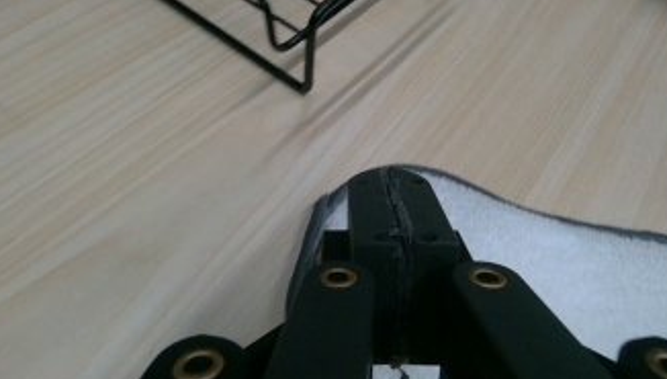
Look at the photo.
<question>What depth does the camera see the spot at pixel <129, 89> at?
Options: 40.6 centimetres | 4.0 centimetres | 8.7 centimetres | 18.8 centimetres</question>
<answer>18.8 centimetres</answer>
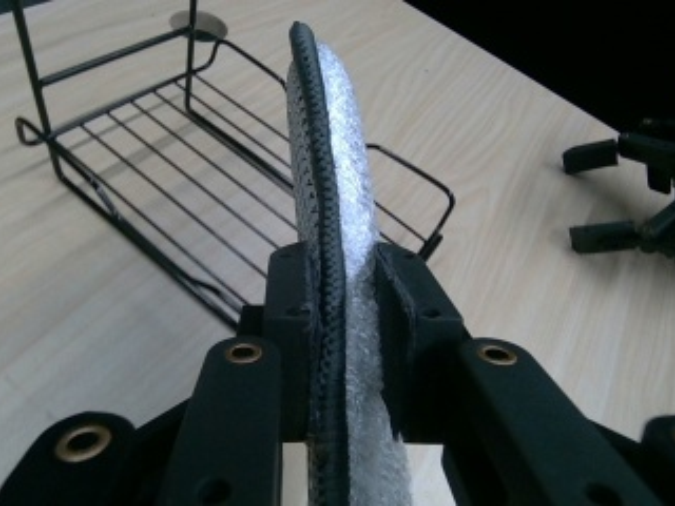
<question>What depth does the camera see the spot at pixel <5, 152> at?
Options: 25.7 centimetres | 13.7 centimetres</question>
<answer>25.7 centimetres</answer>
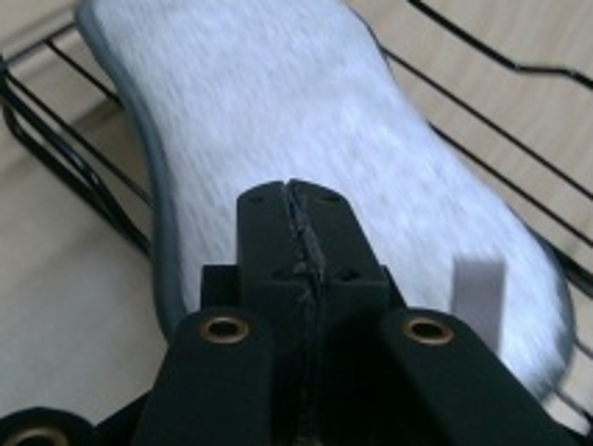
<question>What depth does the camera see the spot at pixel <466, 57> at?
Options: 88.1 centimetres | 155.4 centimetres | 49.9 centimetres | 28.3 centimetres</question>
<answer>28.3 centimetres</answer>
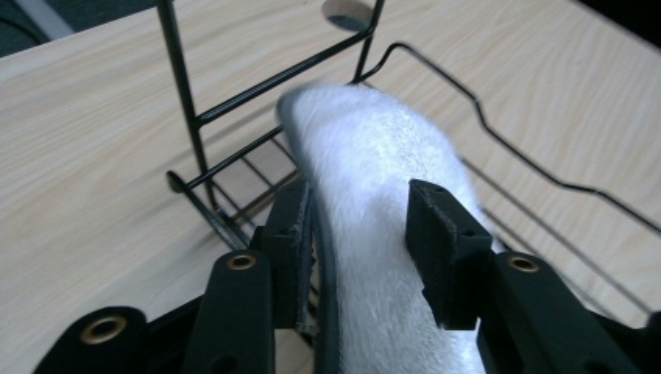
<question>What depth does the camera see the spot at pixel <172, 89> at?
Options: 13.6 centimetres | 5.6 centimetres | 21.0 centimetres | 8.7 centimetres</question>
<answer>21.0 centimetres</answer>
